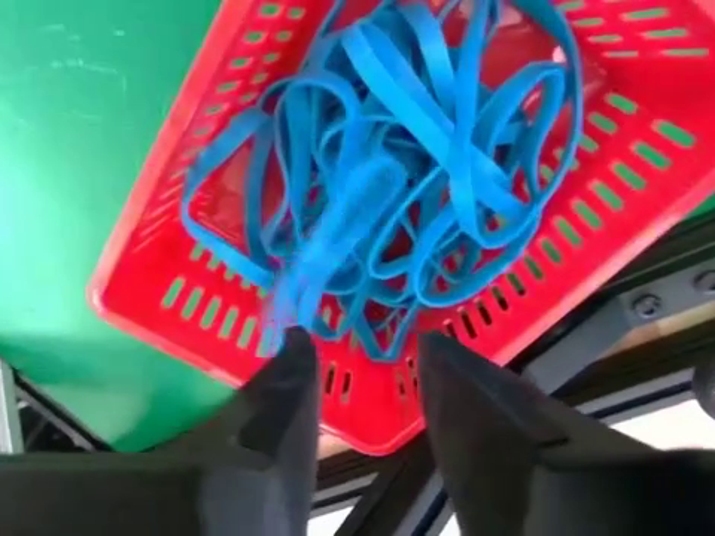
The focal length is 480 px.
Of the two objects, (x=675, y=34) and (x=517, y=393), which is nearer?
(x=517, y=393)

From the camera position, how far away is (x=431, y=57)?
0.13 meters

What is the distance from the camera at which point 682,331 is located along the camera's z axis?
0.662 ft

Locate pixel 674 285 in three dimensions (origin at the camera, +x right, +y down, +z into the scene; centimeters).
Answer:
(10.8, 0.6, 17.2)

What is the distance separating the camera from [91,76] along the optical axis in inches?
6.25

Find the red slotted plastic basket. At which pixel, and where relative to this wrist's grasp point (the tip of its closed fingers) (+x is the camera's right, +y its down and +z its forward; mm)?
[679, 103], offset (78, -61, 17)

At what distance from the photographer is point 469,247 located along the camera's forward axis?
6.24 inches

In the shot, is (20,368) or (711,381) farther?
(20,368)

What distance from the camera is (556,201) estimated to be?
0.15m

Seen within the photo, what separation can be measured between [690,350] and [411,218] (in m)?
0.13

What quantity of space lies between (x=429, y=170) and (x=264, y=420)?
100mm

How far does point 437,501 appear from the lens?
0.556 ft

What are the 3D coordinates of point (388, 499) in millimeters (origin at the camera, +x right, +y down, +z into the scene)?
(11, 83, 174)

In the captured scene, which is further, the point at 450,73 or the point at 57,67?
the point at 57,67

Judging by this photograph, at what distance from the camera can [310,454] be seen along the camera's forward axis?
0.09 metres

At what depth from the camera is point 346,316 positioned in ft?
0.58

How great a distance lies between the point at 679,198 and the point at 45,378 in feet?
0.92
